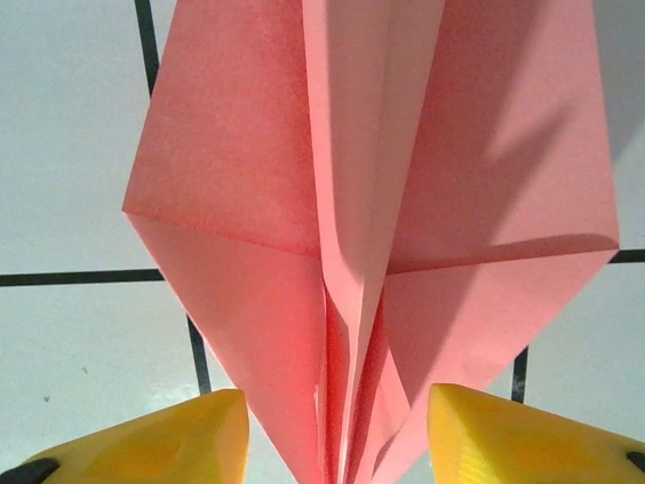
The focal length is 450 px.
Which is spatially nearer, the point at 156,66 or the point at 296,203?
the point at 296,203

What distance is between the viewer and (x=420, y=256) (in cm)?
10.2

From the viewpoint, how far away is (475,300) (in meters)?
0.106

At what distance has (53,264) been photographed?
137 mm

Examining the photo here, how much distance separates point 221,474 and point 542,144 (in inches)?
3.56

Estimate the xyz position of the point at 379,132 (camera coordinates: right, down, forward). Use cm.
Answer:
(0.9, -1.8, 7.2)

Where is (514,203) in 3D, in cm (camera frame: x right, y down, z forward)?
(4.3, -0.9, 10.0)

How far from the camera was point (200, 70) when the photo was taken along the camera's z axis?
0.088 m

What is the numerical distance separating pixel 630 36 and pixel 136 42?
123mm

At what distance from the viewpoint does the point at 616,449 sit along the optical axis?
6.3cm

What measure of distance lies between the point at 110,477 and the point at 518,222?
91 millimetres

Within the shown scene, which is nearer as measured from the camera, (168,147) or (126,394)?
(168,147)

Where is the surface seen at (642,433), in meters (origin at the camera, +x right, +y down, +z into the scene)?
(0.108, 0.064, 0.149)

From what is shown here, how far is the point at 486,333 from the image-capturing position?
0.110m

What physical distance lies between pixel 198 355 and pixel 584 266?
111 mm

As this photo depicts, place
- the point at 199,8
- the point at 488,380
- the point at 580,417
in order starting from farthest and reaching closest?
the point at 580,417 > the point at 488,380 > the point at 199,8

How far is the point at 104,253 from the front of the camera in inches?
5.29

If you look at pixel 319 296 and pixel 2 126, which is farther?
pixel 2 126

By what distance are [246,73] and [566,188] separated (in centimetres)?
7.1

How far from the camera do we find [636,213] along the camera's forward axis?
121 mm

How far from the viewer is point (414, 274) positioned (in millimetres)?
102

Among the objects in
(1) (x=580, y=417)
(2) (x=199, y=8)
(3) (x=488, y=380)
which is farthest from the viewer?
(1) (x=580, y=417)

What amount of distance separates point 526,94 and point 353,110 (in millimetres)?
46
